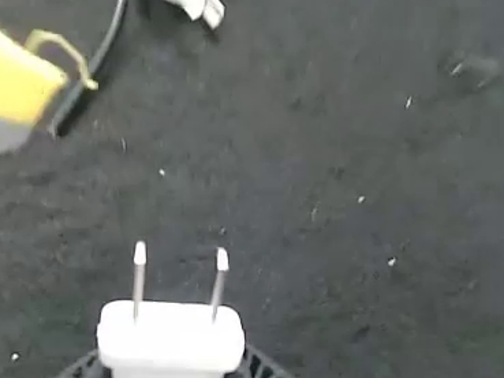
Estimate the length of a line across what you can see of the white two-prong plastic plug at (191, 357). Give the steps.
Actual span ≈ 2.4 cm
Opposite edges: (112, 375), (243, 346)
Span in pixels = √((243 - 112)² + (375 - 346)²) = 134 px
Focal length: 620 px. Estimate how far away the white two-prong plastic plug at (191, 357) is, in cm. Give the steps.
Depth = focal length · actual span / span in pixels = 620 · 2.4 / 134 = 11.1 cm
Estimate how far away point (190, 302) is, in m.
0.174
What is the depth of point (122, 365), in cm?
10.7
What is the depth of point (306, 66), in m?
0.209
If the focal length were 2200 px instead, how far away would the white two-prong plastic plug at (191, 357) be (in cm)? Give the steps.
Depth = focal length · actual span / span in pixels = 2200 · 2.4 / 134 = 39.4 cm
